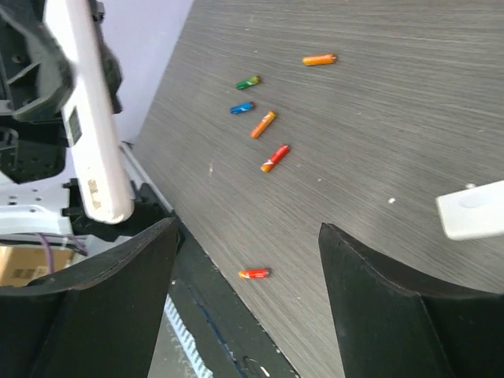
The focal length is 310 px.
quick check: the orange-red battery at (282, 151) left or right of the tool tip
Right
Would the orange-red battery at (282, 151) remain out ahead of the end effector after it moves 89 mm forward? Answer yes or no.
Yes
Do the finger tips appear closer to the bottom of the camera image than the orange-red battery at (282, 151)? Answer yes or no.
Yes
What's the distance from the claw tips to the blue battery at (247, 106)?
305 mm
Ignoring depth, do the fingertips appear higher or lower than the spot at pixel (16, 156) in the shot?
Lower
